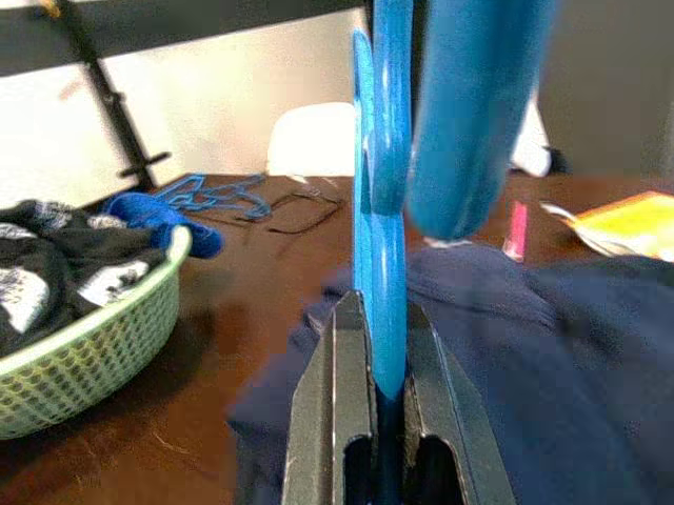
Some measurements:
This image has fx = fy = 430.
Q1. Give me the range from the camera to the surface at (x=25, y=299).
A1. 313 mm

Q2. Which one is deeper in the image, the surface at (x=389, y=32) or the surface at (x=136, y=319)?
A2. the surface at (x=136, y=319)

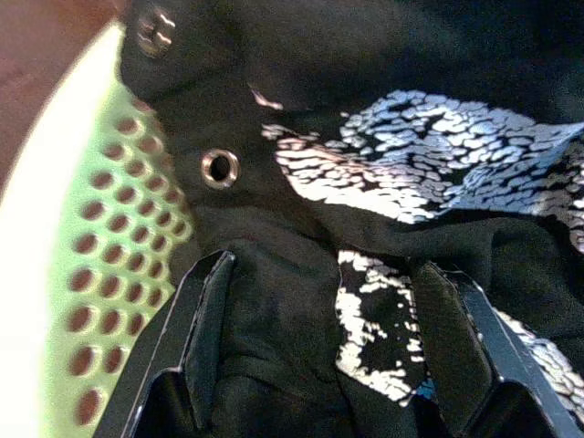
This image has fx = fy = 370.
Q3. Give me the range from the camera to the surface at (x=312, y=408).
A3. 98 mm

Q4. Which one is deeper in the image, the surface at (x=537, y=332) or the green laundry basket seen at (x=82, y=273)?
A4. the green laundry basket seen at (x=82, y=273)

